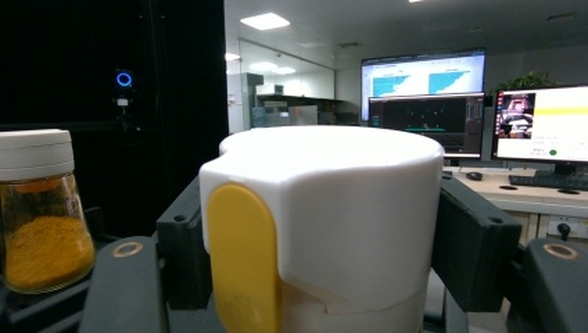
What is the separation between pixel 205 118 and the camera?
147.3cm

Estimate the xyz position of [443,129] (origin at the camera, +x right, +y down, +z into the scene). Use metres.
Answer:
(0.872, -0.214, 1.755)

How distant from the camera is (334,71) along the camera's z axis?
19.202 ft

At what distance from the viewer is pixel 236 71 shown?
4722 mm

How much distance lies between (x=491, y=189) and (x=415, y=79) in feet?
10.49

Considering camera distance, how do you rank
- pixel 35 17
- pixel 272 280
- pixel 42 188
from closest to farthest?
pixel 272 280 < pixel 42 188 < pixel 35 17

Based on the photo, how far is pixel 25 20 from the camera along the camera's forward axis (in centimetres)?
101.2

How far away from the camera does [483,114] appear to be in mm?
1704

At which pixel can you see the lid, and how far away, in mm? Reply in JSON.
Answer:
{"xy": [35, 156], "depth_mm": 234}

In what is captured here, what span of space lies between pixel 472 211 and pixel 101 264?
8.8cm

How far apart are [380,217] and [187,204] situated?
5.0 centimetres

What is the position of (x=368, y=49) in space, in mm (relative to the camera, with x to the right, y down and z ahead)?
(1370, -2154, 5532)

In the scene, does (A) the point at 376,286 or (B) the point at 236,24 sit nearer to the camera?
(A) the point at 376,286

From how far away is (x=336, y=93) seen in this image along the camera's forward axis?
19.395ft

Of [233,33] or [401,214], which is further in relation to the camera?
[233,33]

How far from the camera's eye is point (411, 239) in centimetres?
6.8

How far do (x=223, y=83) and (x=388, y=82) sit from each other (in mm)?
3331

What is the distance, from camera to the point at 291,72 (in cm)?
544.5
